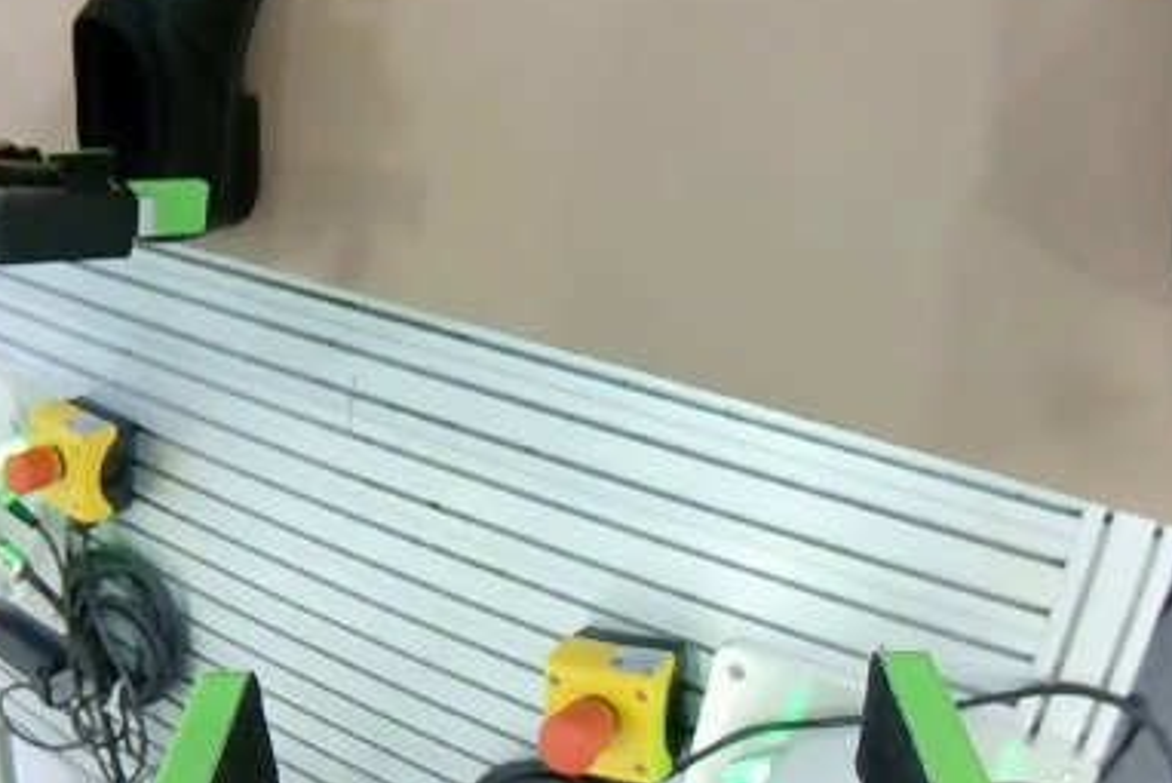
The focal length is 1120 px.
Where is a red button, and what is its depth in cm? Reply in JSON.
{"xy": [581, 732], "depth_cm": 61.7}
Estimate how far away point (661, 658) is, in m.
0.659
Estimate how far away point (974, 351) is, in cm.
44.0
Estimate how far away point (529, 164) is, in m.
0.517
